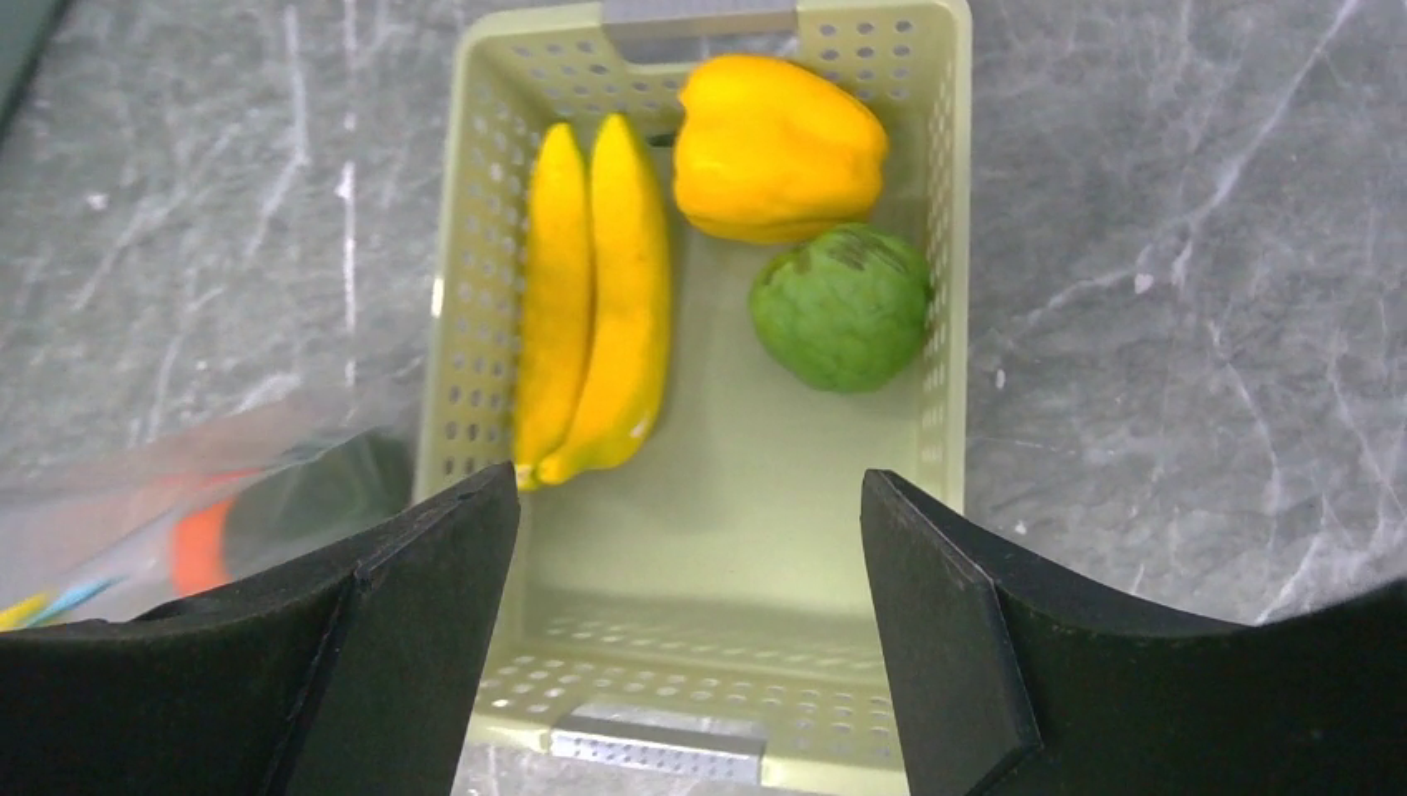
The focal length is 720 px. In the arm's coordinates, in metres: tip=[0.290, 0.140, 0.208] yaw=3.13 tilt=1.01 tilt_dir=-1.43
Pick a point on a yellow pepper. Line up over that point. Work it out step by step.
Yellow pepper: at (783, 141)
Going straight down, the gripper lands at: (804, 483)
Offset right in the image: about 0.002 m
Offset up in the image: about 0.137 m
Image right, in the arm's axes = (cos(yaw), sin(yaw)) = (cos(3.13), sin(3.13)) = (-1.000, 0.012)
Image up, in the arm's axes = (-sin(yaw), cos(yaw)) = (-0.012, -1.000)
Move = offset right * image right + offset up * image up = 0.002 * (-1.000, 0.012) + 0.137 * (-0.012, -1.000) = (-0.004, -0.137) m
Target = tip + move = (0.290, 0.140) + (-0.004, -0.137) = (0.286, 0.003) m
Distance to move = sqrt((-0.004)^2 + (-0.137)^2) = 0.137 m
Lined up already (within 0.02 m)? 0.137 >= 0.02, so no
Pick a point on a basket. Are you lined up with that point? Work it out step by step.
Basket: at (686, 659)
Going straight down, the gripper lands at: (804, 483)
Offset right in the image: about -0.056 m
Offset up in the image: about -0.084 m
Image right, in the arm's axes = (cos(yaw), sin(yaw)) = (cos(3.13), sin(3.13)) = (-1.000, 0.012)
Image up, in the arm's axes = (-sin(yaw), cos(yaw)) = (-0.012, -1.000)
Move = offset right * image right + offset up * image up = -0.056 * (-1.000, 0.012) + (-0.084) * (-0.012, -1.000) = (0.057, 0.083) m
Target = tip + move = (0.290, 0.140) + (0.057, 0.083) = (0.347, 0.223) m
Distance to move = sqrt(0.057^2 + 0.083^2) = 0.101 m
Lined up (within 0.02 m)? 0.101 >= 0.02, so no
